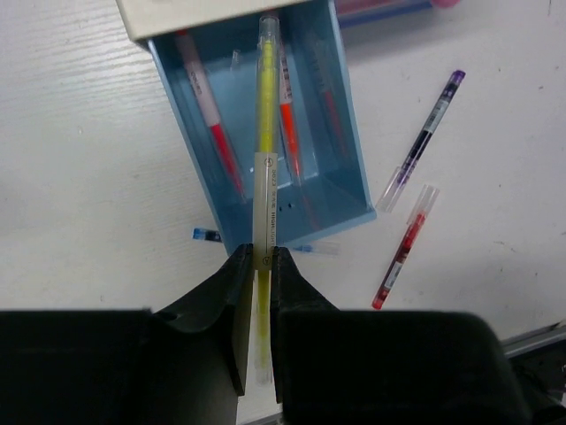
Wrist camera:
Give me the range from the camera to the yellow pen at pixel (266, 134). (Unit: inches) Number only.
5.5
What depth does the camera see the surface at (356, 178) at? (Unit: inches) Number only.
6.8
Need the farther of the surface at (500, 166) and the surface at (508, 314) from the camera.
surface at (508, 314)
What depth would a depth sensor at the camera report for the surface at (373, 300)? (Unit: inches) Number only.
14.8
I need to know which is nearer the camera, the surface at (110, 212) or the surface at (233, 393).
surface at (233, 393)
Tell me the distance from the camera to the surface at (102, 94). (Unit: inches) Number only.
10.5
